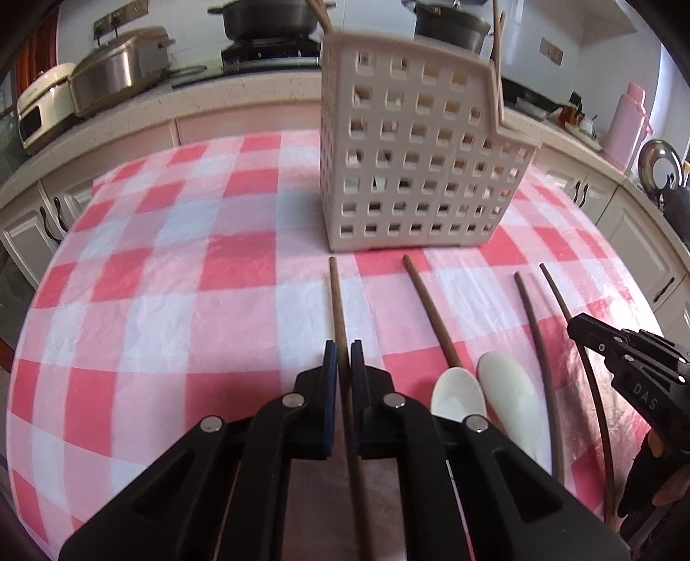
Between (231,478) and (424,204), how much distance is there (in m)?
0.179

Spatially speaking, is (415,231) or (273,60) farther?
(273,60)

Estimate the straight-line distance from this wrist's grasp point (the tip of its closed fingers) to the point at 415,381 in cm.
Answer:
4.5

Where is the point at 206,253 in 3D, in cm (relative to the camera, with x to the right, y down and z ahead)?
(-10.6, -2.4, 18.5)

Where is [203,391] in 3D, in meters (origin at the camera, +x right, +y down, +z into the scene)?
(-0.076, 0.058, 0.122)

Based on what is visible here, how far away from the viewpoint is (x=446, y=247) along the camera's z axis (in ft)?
0.686

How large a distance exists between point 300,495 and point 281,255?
0.155m

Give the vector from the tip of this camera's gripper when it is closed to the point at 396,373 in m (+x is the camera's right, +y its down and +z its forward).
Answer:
(0.029, 0.014, 0.009)

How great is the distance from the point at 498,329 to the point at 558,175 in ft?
2.239

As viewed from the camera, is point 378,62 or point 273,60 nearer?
point 378,62

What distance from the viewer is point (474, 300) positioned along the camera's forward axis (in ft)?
0.577

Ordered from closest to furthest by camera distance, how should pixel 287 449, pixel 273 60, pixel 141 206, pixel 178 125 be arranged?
pixel 287 449 → pixel 141 206 → pixel 178 125 → pixel 273 60

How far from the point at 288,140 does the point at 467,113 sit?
285 millimetres

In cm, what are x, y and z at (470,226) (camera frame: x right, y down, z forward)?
(10.2, -4.6, 19.4)

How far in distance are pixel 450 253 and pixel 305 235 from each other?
0.118 metres

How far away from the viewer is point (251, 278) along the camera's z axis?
174 mm

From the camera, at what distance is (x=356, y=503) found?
3.68 inches

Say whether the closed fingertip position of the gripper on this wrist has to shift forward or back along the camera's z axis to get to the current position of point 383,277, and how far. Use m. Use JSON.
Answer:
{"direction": "forward", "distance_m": 0.052}

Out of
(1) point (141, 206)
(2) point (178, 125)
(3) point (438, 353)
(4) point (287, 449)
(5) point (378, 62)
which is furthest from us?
(2) point (178, 125)

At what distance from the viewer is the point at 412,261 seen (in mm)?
195

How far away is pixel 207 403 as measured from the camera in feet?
0.389

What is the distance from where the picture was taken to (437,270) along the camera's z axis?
191 mm

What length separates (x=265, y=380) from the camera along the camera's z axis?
5.16 inches

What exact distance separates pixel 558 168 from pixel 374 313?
2.365ft

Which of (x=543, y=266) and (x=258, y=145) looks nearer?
(x=543, y=266)

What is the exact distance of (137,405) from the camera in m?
0.108

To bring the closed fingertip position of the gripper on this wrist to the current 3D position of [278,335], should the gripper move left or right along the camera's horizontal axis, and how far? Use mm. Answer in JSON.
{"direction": "left", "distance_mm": 38}
